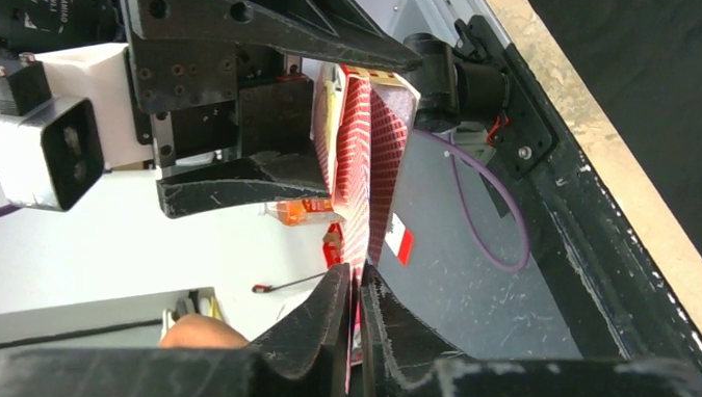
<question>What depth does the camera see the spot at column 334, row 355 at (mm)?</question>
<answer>78</answer>
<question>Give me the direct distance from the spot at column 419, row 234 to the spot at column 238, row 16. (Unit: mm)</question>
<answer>538</answer>
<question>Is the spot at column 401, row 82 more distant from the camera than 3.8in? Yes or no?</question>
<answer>Yes.</answer>
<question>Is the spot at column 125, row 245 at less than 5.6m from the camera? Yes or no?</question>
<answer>Yes.</answer>
